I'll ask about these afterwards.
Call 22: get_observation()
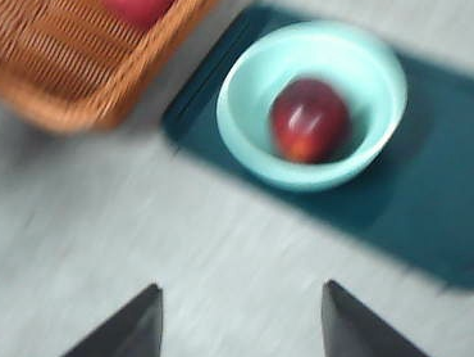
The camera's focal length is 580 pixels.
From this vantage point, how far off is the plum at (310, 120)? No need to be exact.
15 inches
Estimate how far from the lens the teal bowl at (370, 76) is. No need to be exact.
16 inches
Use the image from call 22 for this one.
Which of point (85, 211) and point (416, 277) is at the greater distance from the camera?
point (85, 211)
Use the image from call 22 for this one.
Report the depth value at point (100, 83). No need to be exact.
19 inches
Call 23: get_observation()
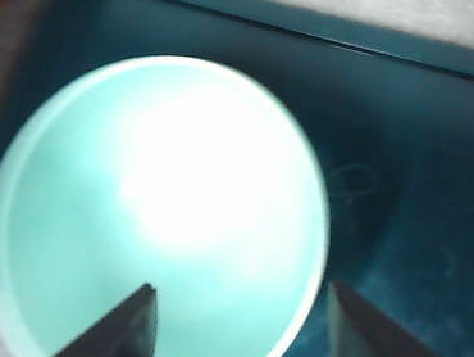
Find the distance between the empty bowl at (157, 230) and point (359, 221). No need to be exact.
3 inches
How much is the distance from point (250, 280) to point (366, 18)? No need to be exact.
5 inches
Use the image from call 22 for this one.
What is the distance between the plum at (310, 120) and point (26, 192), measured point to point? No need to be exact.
9 inches
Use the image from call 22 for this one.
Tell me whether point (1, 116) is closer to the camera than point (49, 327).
no
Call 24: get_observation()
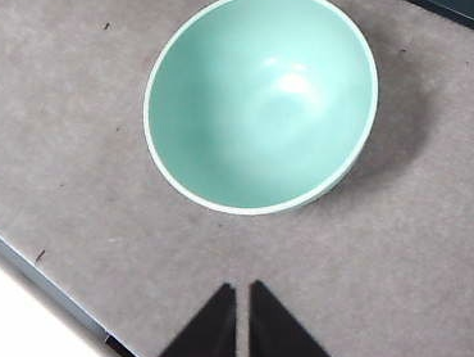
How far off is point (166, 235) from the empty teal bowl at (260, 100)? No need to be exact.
4 inches
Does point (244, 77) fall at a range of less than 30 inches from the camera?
yes
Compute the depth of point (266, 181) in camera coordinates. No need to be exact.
12 inches
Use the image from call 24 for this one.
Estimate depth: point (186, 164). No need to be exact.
11 inches
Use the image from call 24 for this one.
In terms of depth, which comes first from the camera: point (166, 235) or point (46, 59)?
point (166, 235)
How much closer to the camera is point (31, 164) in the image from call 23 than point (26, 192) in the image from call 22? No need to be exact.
9 inches
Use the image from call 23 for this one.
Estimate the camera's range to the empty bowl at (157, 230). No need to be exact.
10 inches
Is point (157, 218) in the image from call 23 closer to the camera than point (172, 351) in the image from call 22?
yes
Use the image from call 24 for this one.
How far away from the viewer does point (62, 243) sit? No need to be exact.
14 inches
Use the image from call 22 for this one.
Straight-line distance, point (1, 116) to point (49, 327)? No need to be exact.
8 inches
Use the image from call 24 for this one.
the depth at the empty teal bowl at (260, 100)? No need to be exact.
13 inches
